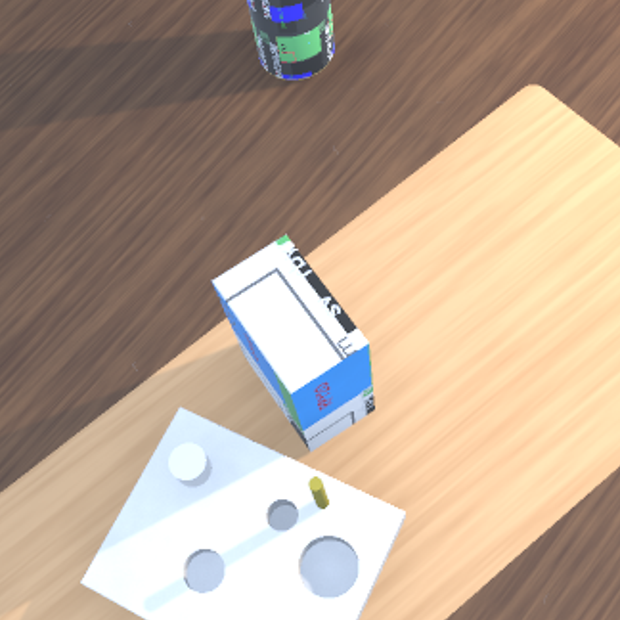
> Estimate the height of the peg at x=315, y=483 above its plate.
Approximately 1.6 inches
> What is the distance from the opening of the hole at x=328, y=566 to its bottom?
Approximately 0.5 inches
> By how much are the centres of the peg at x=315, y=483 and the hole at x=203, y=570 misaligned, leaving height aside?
Approximately 2.8 inches
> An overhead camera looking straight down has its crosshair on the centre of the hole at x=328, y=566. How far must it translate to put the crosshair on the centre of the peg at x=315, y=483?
Approximately 1.3 inches
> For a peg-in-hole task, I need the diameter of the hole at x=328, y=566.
Approximately 1.3 inches
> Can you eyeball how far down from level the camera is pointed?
Approximately 64 deg
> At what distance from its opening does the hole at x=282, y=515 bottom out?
Approximately 0.6 inches
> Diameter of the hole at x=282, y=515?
Approximately 0.7 inches
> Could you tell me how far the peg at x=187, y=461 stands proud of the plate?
Approximately 0.6 inches
